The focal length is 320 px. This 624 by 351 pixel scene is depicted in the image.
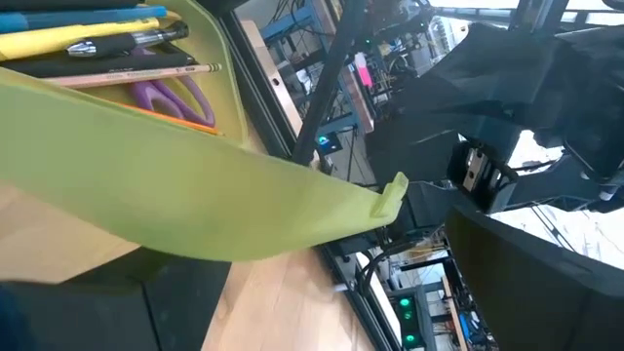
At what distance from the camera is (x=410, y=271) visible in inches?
165.02

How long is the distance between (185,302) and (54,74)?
15.9cm

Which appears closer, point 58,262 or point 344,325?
point 58,262

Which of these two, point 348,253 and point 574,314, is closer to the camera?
point 574,314

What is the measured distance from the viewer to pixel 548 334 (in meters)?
0.07

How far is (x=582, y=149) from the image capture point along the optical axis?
0.19m

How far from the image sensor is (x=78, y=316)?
0.05 meters

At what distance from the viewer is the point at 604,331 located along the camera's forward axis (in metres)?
0.06

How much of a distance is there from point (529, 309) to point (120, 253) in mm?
191

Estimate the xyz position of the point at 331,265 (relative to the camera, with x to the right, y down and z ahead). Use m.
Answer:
(0.031, 0.135, 0.461)

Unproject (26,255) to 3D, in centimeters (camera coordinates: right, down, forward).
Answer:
(-12.5, 3.6, 13.6)

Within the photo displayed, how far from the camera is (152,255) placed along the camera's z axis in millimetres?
70

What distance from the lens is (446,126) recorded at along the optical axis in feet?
0.65

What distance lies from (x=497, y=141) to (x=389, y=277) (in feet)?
14.31

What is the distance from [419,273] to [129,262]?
449.6 centimetres

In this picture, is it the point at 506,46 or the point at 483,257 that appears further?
the point at 506,46

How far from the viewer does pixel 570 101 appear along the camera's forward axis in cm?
18.6

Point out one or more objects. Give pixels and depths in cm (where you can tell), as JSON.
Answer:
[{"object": "orange pencil", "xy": [179, 121]}, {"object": "wood-coloured pencil", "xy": [136, 72]}, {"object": "yellow pen", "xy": [71, 38], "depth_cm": 17.0}, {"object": "black pen", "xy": [118, 63]}, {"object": "lid", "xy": [195, 211]}, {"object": "purple-handled scissors", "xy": [172, 97]}]
